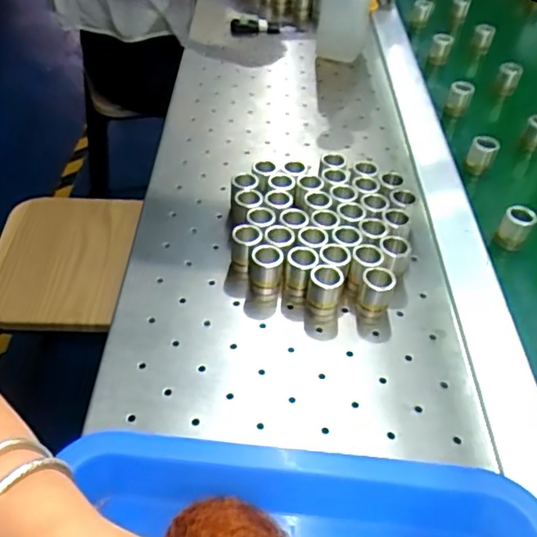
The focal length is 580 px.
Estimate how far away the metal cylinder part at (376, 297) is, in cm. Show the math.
Endpoints: (382, 267), (369, 321)
Physical size: about 4.0 cm
Apparent size = sqrt((382 - 369)^2 + (321 - 267)^2) = 56 px
Distance = focal length * physical size / apparent size = 580 * 4.0 / 56 = 41.4 cm
